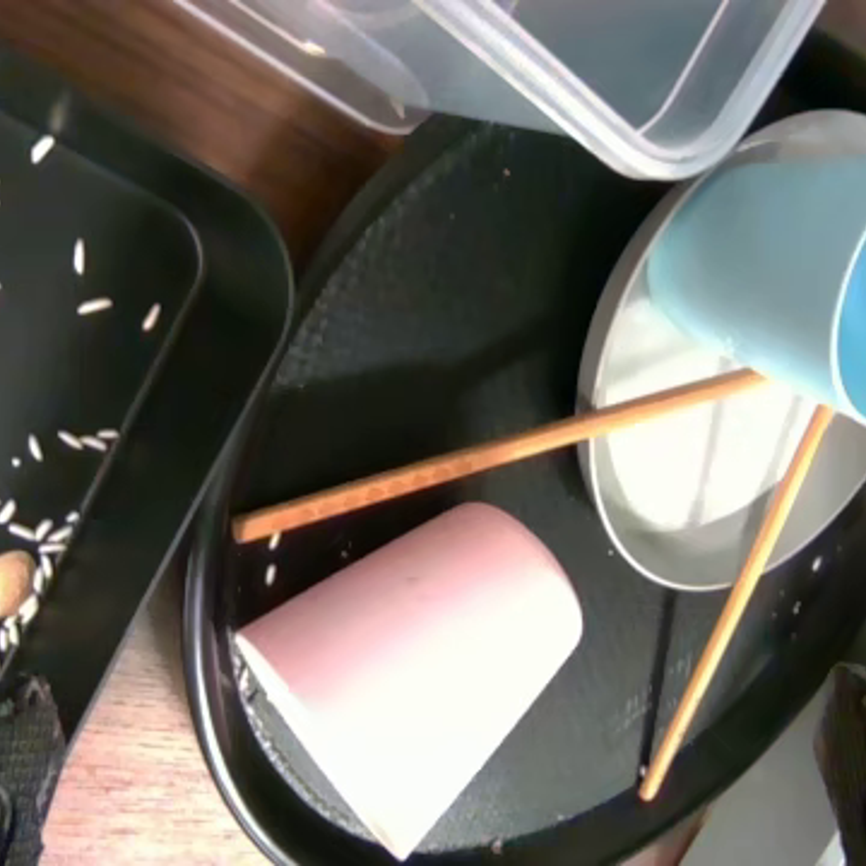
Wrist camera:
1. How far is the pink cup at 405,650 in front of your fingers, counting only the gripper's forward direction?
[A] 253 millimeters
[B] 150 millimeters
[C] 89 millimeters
C
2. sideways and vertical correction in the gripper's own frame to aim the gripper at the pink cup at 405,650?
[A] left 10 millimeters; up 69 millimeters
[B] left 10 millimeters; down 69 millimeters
B
